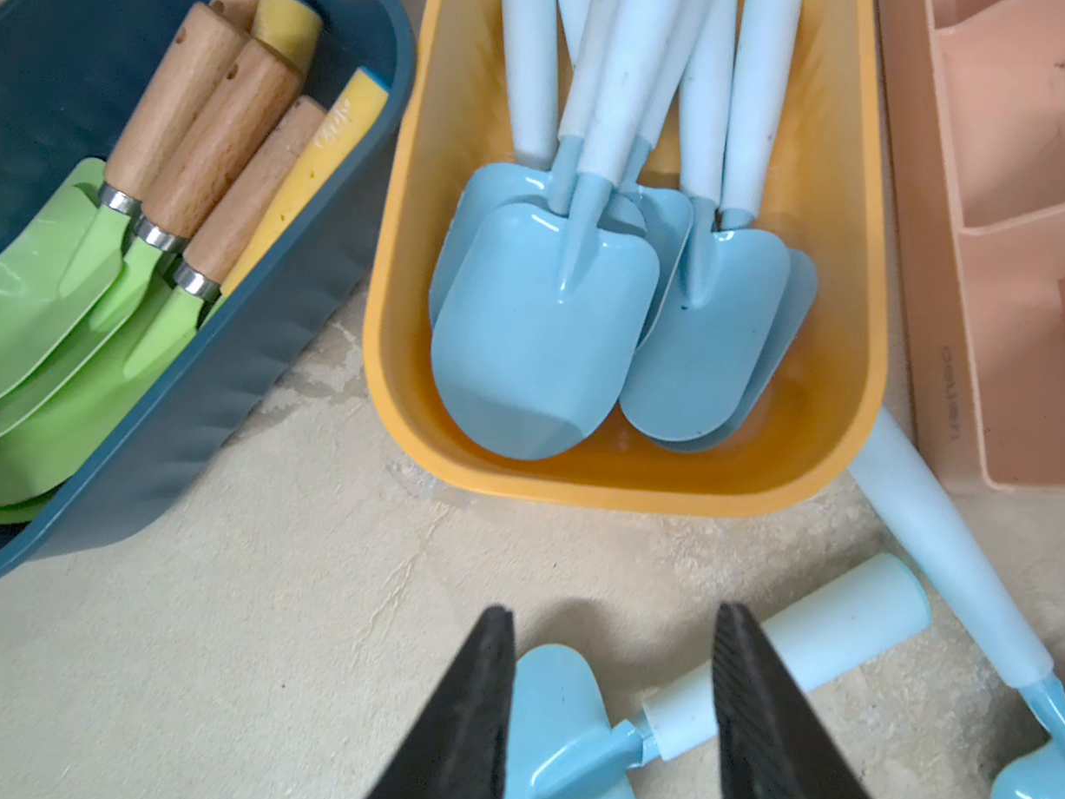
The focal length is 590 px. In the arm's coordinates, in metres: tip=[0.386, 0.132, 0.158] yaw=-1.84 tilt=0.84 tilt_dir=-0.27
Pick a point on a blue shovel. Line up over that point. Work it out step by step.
Blue shovel: at (574, 751)
Going straight down, the gripper lands at: (617, 604)
Gap right in the image ~ -0.014 m
Gap up in the image ~ -0.040 m
Image right, in the arm's axes = (cos(yaw), sin(yaw)) = (cos(-1.84), sin(-1.84)) = (-0.266, -0.964)
Image up, in the arm's axes = (-sin(yaw), cos(yaw)) = (0.964, -0.266)
Move = gap right * image right + gap up * image up = -0.014 * (-0.266, -0.964) + (-0.040) * (0.964, -0.266) = (-0.035, 0.024) m
New position = tip + move = (0.386, 0.132) + (-0.035, 0.024) = (0.351, 0.156) m
Length of the move = sqrt((-0.035)**2 + 0.024**2) = 0.042 m
Lined up already (within 0.02 m)? 0.042 >= 0.02, so no
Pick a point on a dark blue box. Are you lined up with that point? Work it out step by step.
Dark blue box: at (277, 365)
Going straight down, the gripper lands at: (617, 604)
Gap right in the image ~ -0.142 m
Gap up in the image ~ 0.084 m
Image right, in the arm's axes = (cos(yaw), sin(yaw)) = (cos(-1.84), sin(-1.84)) = (-0.266, -0.964)
Image up, in the arm's axes = (-sin(yaw), cos(yaw)) = (0.964, -0.266)
Move = gap right * image right + gap up * image up = -0.142 * (-0.266, -0.964) + 0.084 * (0.964, -0.266) = (0.119, 0.115) m
New position = tip + move = (0.386, 0.132) + (0.119, 0.115) = (0.505, 0.247) m
Length of the move = sqrt(0.119**2 + 0.115**2) = 0.165 m
Lined up (within 0.02 m)? 0.165 >= 0.02, so no
